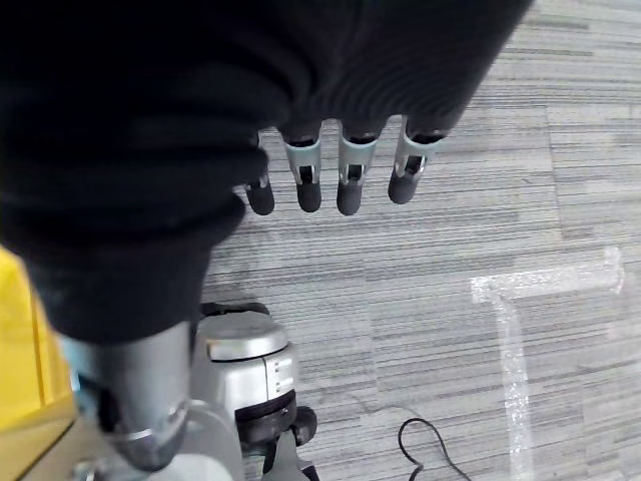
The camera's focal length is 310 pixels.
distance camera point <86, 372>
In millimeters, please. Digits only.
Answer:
62
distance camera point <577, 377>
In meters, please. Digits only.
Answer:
0.697
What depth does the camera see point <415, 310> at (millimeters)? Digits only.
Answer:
662
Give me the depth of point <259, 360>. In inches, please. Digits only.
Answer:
11.0
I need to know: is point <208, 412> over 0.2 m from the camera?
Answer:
No.
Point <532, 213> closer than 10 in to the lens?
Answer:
No.
